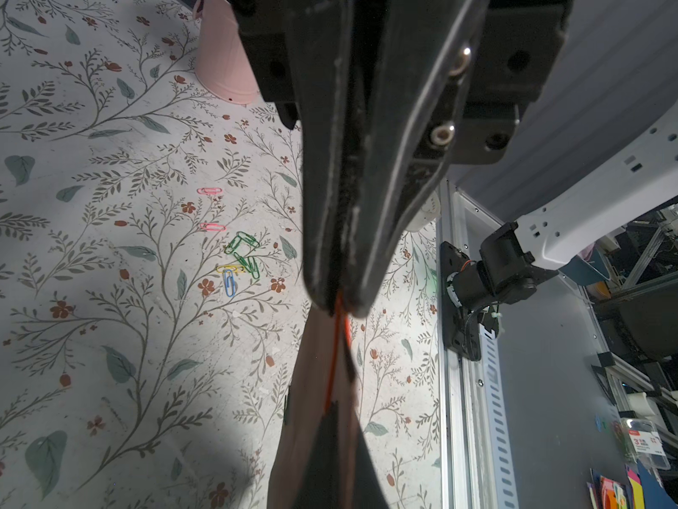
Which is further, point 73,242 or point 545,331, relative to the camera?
point 545,331

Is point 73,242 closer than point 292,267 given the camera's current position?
Yes

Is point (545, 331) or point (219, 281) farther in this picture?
point (545, 331)

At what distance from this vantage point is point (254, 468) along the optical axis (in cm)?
24.0

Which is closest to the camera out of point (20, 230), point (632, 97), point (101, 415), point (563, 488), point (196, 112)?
point (101, 415)

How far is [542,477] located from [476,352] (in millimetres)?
178

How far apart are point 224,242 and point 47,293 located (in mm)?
146

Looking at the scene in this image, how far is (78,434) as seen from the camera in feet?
0.65

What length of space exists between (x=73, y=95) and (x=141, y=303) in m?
0.24

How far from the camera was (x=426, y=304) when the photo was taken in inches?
17.64

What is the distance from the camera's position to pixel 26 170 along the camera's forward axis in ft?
0.82

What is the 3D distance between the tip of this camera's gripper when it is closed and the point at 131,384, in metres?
0.21

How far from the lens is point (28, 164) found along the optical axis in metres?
0.25

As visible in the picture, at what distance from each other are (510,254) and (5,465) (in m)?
0.51

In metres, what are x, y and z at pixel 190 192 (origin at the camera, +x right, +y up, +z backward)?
(-0.171, 0.067, -0.324)

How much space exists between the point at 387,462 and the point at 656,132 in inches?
16.04

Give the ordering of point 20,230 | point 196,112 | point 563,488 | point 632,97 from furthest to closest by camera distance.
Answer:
point 632,97 → point 563,488 → point 196,112 → point 20,230

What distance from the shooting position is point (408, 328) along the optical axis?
15.95 inches

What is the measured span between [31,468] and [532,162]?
0.82m

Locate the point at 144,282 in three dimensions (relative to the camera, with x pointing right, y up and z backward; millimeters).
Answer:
(-179, -24, -260)

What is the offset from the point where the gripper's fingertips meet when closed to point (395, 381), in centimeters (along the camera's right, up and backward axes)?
(7.0, -9.6, -25.8)

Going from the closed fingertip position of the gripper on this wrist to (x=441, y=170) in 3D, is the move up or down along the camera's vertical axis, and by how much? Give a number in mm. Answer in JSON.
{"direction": "up", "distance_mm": 75}

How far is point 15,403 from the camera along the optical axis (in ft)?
0.62

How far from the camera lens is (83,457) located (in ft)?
0.63

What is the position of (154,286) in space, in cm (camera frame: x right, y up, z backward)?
(-17.1, -2.7, -26.3)

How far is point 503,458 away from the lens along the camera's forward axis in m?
0.39

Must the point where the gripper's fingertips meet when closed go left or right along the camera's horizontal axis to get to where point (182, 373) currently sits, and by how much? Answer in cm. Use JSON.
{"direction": "left", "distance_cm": 13.3}
